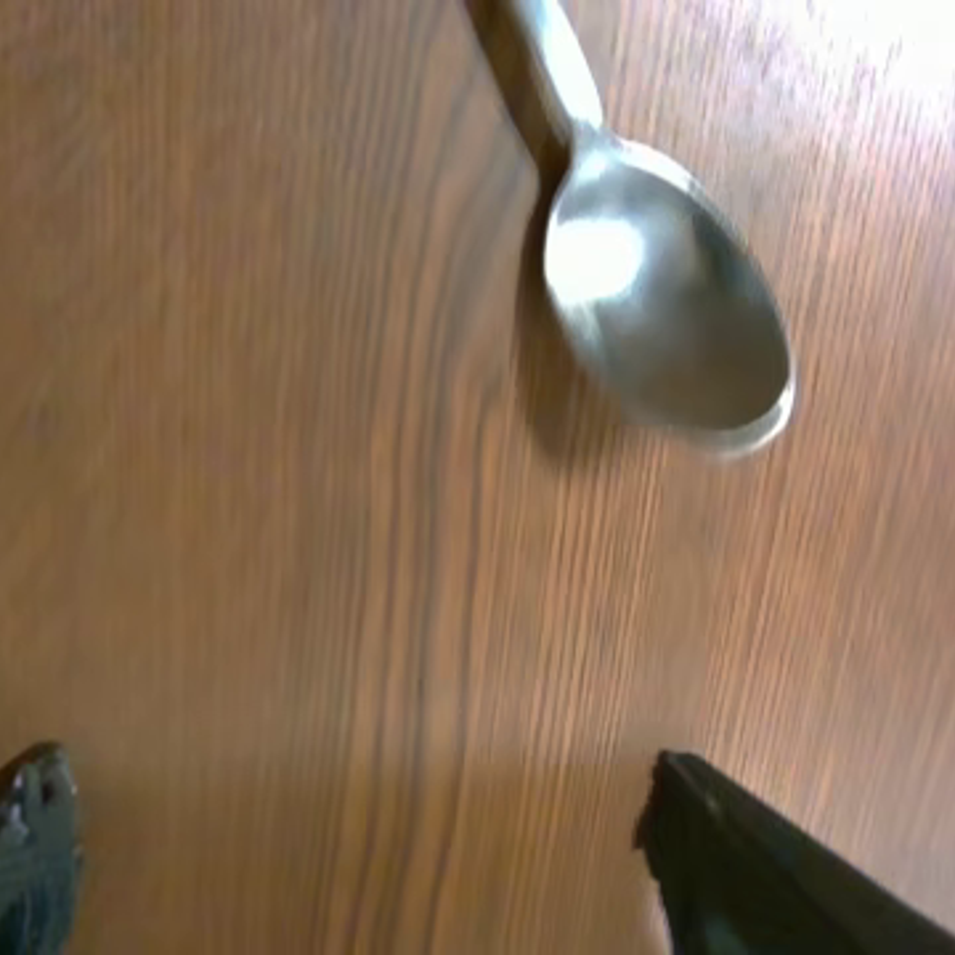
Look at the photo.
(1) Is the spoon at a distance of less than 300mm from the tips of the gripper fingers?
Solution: yes
